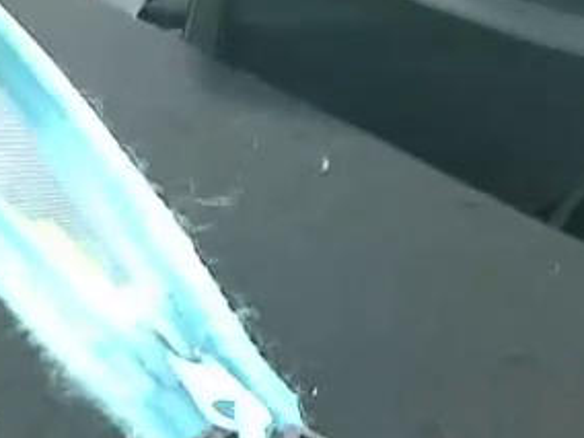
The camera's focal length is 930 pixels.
Query: Compare the depth of the surface at column 527, row 38 and the pouch at pixel column 48, row 241. Which is farther?
[1] the surface at column 527, row 38 [2] the pouch at pixel column 48, row 241
Result: 1
Query: Compare the depth of the surface at column 62, row 436 and the surface at column 299, row 323. Which is farther?
[1] the surface at column 62, row 436 [2] the surface at column 299, row 323
Result: 2
Query: Compare the depth of the surface at column 284, row 149 and the surface at column 87, row 264. Which is farther?
[1] the surface at column 87, row 264 [2] the surface at column 284, row 149
Result: 2
